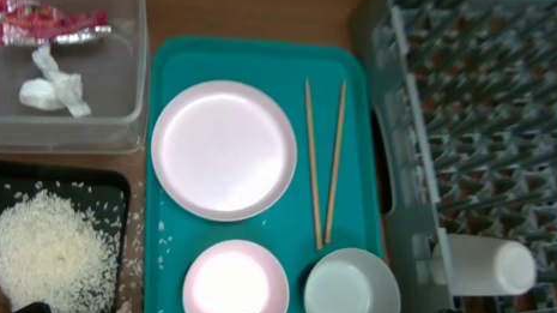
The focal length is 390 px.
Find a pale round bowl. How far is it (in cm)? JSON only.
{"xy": [235, 283], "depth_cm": 47.1}
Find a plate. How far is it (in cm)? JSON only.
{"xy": [224, 154], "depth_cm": 51.2}
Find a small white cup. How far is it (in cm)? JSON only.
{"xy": [494, 263], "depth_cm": 41.0}
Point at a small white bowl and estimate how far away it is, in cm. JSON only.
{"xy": [352, 299], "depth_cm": 50.1}
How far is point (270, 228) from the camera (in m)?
0.505
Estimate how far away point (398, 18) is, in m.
0.490
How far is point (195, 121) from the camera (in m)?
0.511
